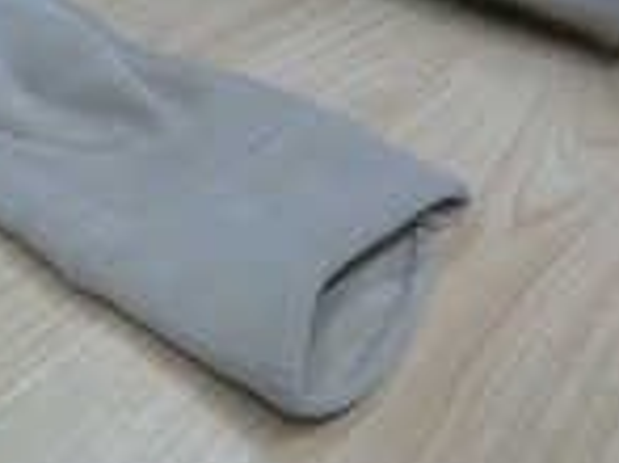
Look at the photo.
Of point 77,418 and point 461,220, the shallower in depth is point 77,418.
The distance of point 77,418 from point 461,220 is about 0.104 m.
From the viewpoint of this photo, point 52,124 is 0.238 m away.
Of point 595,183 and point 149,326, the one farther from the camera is point 595,183.
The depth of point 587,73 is 0.291 m.
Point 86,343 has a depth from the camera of 0.180 m.
